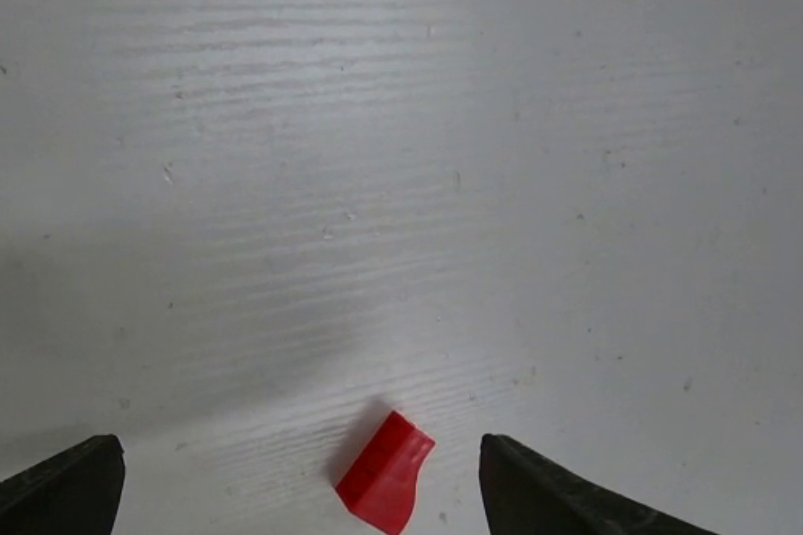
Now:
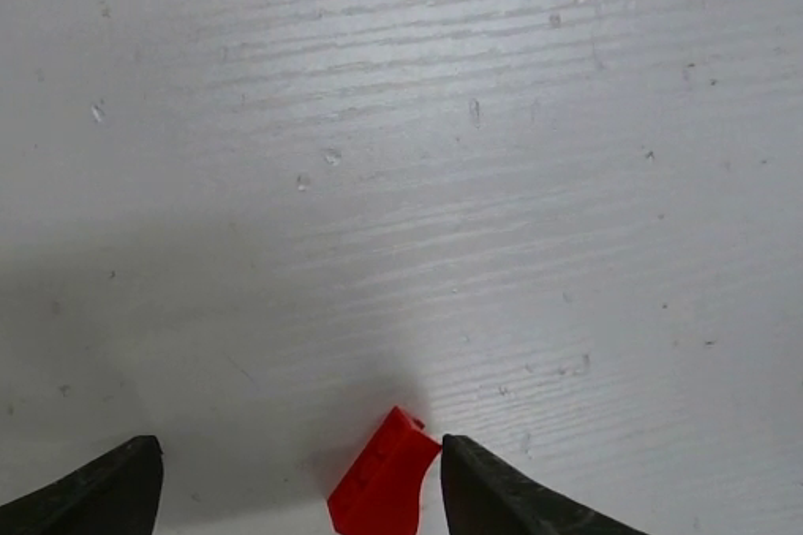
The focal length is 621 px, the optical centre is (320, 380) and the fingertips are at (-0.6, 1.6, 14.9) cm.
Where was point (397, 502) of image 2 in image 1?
[400, 490]
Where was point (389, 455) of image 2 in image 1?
[395, 450]
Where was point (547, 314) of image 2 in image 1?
[504, 335]
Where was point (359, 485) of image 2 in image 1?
[368, 475]
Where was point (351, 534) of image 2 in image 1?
[361, 515]
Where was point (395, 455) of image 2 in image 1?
[401, 450]
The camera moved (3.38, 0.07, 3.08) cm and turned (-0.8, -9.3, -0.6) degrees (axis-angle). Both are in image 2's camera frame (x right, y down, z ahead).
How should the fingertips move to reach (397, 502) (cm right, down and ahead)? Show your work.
Same point in image 1: (400, 490)
Lens distortion: small
Corrected for the turn = (400, 490) rotated by (0.8, 9.3, 0.6) degrees = (504, 486)
Shift in x = 504 - 397 = 107 px
Pixels from centre = 504 - 320 = 184 px
Depth = (focal length · move right - pixels from centre · move ahead) / shift = (621 · 3.38 - 184 · 3.08) / 107 = (2098.98 - 566.72) / 107 = 1532.26 / 107 = 14.3 cm
Right of the camera = (x - centre x) · depth / focal length = (397 - 320) · 14.3 / 621 = 1.8 cm
Down from the camera = (y - centre y) · depth / focal length = (502 - 380) · 14.3 / 621 = 2.8 cm
Offset = (right, down, depth) - fingertips = (1.8, 2.8, 14.3) - (-0.6, 1.6, 14.9) = (2.4, 1.2, -0.6) cm
If I closed now, would that point be between the fingertips? maybe
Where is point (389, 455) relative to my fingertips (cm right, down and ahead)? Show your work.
Same point in image 1: (395, 450)
Lens distortion: small
Corrected for the turn = (395, 450) rotated by (0.8, 9.3, 0.6) degrees = (499, 445)
Shift in x = 499 - 389 = 110 px
Pixels from centre = 499 - 320 = 179 px
Depth = (focal length · move right - pixels from centre · move ahead) / shift = (621 · 3.38 - 179 · 3.08) / 110 = (2098.98 - 551.32) / 110 = 1547.66 / 110 = 14.1 cm
Right of the camera = (x - centre x) · depth / focal length = (389 - 320) · 14.1 / 621 = 1.6 cm
Down from the camera = (y - centre y) · depth / focal length = (455 - 380) · 14.1 / 621 = 1.7 cm
Offset = (right, down, depth) - fingertips = (1.6, 1.7, 14.1) - (-0.6, 1.6, 14.9) = (2.2, 0.1, -0.8) cm
If I closed now, would that point be between the fingertips? maybe
